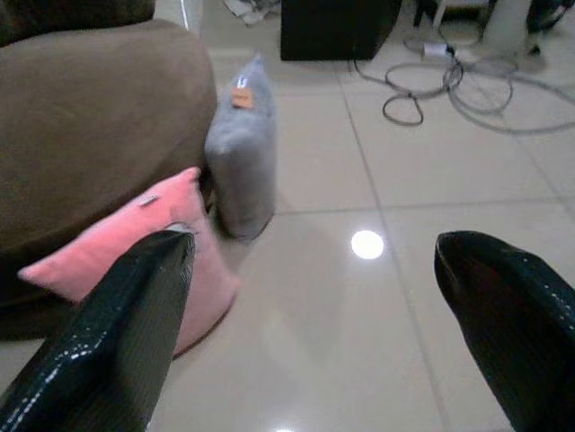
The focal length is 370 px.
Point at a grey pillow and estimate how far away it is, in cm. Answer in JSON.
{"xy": [241, 153], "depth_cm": 64.5}
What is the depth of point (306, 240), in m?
0.94
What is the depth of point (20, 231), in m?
0.52
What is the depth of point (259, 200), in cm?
81.2
